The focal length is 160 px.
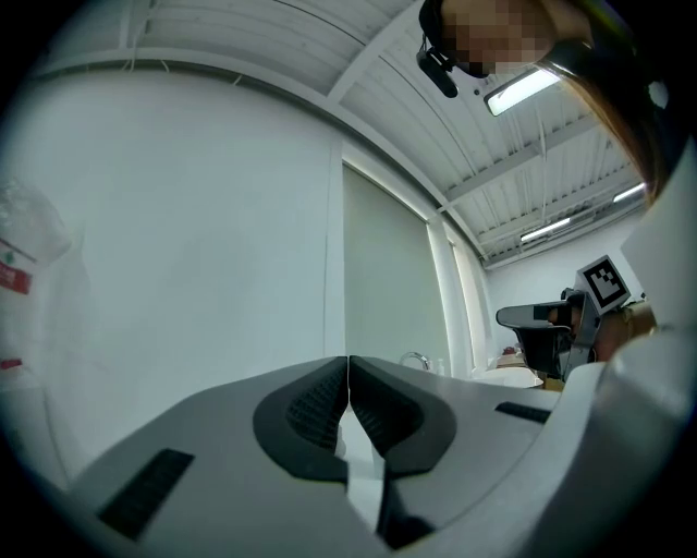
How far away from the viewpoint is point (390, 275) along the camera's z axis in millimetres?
1334

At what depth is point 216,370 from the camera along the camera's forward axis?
362 mm

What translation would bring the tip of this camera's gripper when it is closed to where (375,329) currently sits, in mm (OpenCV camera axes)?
(165, 295, 948)

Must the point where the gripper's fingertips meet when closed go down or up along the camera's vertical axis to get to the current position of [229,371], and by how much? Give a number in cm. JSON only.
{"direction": "down", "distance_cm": 22.4}

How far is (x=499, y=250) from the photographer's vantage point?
3.819 metres

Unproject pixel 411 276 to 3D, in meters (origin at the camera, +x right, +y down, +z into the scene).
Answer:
(0.605, -0.010, 1.547)

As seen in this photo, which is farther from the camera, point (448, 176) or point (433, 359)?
point (448, 176)

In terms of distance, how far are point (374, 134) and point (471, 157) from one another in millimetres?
1362

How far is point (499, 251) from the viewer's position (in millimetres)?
3884

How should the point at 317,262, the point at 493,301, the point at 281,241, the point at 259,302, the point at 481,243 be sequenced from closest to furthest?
1. the point at 259,302
2. the point at 281,241
3. the point at 317,262
4. the point at 481,243
5. the point at 493,301

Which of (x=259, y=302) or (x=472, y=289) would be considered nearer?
(x=259, y=302)

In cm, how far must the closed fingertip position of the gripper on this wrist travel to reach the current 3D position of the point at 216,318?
50.8

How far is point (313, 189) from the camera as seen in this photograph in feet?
2.608

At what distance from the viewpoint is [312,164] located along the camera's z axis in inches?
33.41

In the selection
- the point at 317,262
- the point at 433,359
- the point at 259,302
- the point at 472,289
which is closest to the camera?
the point at 259,302

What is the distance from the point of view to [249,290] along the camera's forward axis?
49.4cm

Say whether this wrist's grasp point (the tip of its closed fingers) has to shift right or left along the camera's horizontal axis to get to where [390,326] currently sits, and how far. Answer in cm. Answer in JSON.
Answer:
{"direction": "right", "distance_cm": 29.5}

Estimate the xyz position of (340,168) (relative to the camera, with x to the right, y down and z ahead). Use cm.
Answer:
(-6.0, -74.6, 100.5)

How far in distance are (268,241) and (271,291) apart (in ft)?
0.635

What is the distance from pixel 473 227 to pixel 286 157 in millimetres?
3767

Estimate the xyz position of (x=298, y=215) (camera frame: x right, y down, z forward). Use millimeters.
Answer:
(-225, -279, 697)

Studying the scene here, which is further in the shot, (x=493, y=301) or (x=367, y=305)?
(x=493, y=301)

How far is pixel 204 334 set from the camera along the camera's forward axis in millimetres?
374

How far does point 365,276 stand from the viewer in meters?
1.138

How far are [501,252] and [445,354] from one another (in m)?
4.533

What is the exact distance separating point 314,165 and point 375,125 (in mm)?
1052

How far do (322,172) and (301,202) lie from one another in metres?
0.320
